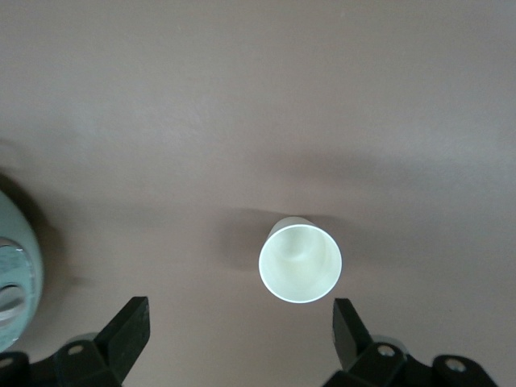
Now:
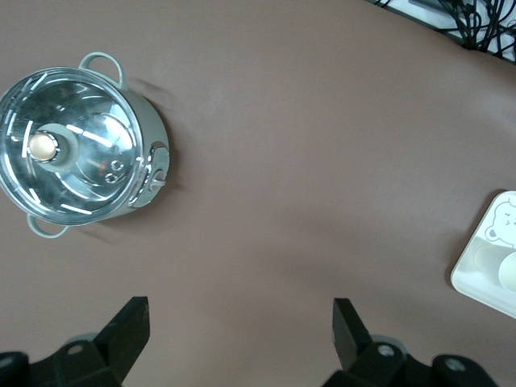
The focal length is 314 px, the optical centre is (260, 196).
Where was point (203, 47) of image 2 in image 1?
[34, 51]
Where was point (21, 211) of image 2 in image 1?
out of view
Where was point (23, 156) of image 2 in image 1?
out of view
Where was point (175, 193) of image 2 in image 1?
[75, 292]
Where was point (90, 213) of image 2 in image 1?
out of view
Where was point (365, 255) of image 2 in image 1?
[394, 304]
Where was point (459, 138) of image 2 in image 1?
[502, 76]
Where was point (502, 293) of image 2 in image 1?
out of view
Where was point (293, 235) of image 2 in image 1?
[273, 305]
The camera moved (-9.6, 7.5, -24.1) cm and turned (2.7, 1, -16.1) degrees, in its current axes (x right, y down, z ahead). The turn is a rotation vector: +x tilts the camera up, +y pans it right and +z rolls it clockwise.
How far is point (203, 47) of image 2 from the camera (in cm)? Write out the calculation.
Same point in image 1: (34, 51)
Lens distortion: small
Corrected for the turn = (34, 51) rotated by (-2.7, -1, 16.1) degrees = (78, 10)
Shift in x = 78 − 203 = -125 px
Pixels from centre = 78 − 260 = -182 px
Depth = (focal length × move right − pixels from centre × move ahead) ÷ shift = (314 × (-9.6) − (-182) × (-24.1)) ÷ (-125) = (-3014.4 − 4386.2) ÷ (-125) = -7400.6 ÷ (-125) = 59.2 cm
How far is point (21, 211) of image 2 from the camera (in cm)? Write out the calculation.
Same point in image 1: out of view, so can't triangulate
Depth ≈ 63.1 cm
